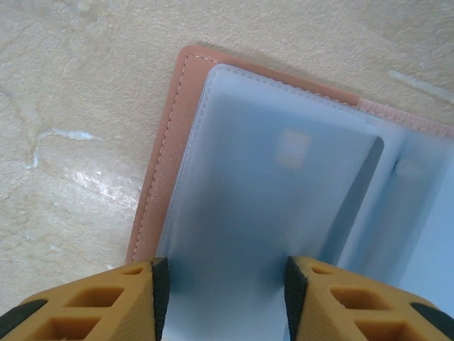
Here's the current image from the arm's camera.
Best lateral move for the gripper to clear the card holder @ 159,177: right.
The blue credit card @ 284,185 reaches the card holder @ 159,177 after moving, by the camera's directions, 4.2 cm to the left, 0.2 cm up and 1.3 cm forward.
